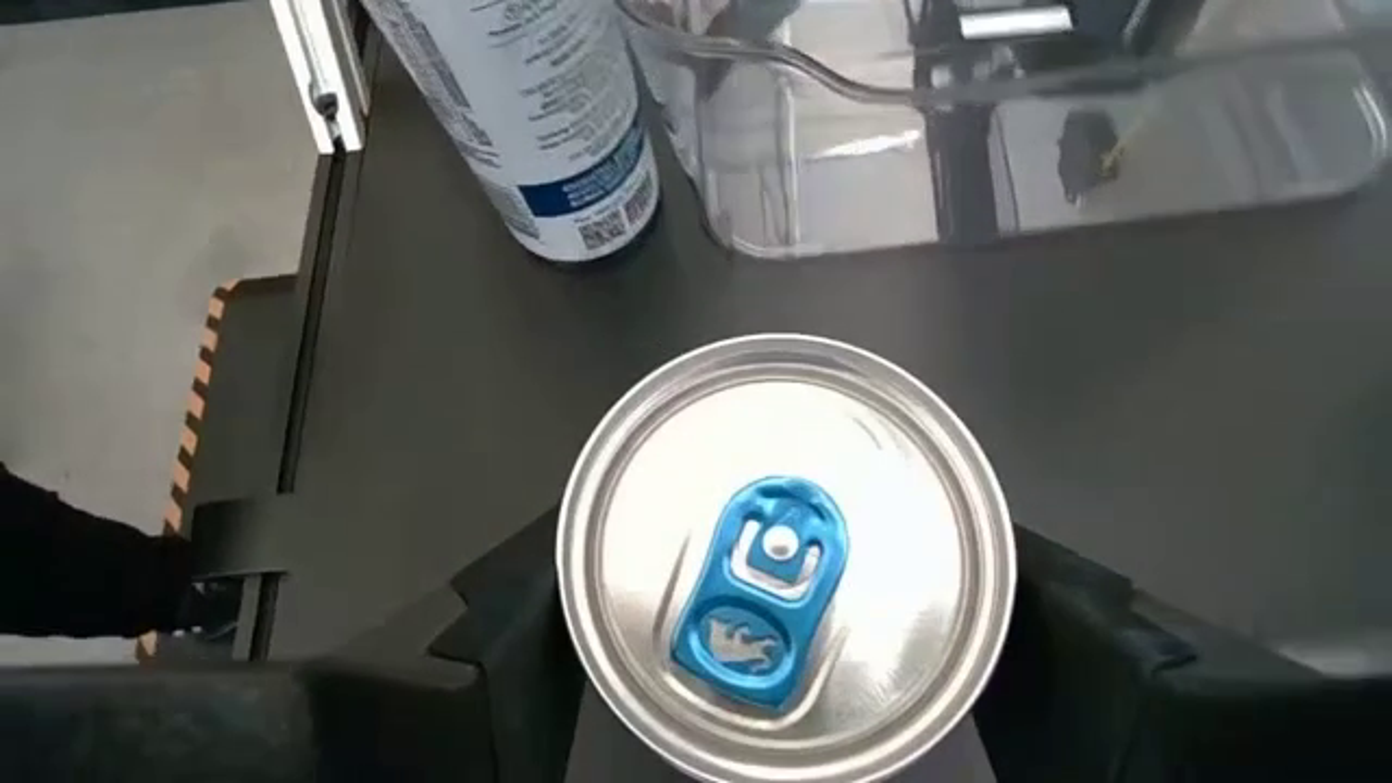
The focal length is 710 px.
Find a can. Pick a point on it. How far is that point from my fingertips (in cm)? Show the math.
Where the fingertips would meet: at (767, 516), depth ≈ 10.9 cm
Can: at (518, 66), depth ≈ 16.3 cm
Forward = object depth − fingertip depth = 16.3 − 10.9 = 5.4 cm
Right of the fingertips ≈ -5.2 cm
Down from the fingertips ≈ -9.5 cm
Total distance = √(forward² + right² + down²) = √(5.4² + (-5.2)² + (-9.5)²) = 12.1 cm
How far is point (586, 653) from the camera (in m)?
0.07
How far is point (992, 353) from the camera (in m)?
0.22
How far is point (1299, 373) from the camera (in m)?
0.20
